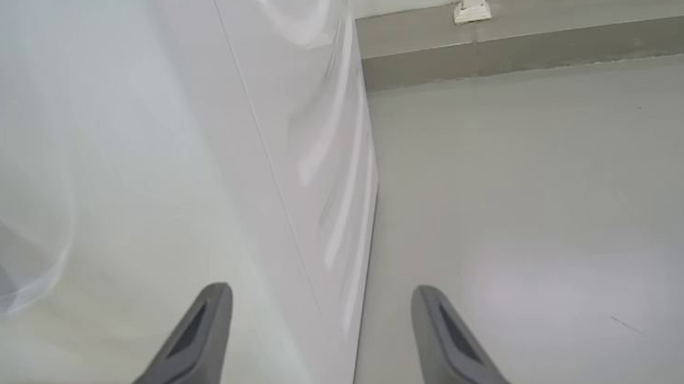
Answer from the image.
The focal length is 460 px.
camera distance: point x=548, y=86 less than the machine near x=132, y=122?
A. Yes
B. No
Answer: B
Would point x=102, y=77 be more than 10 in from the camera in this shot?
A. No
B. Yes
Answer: A
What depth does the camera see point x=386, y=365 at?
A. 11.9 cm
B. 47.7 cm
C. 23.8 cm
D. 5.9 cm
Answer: B
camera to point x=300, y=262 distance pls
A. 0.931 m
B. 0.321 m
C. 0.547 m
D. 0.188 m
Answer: B
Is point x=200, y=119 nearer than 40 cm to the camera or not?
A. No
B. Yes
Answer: B
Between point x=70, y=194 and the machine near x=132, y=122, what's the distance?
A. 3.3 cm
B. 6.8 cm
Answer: B
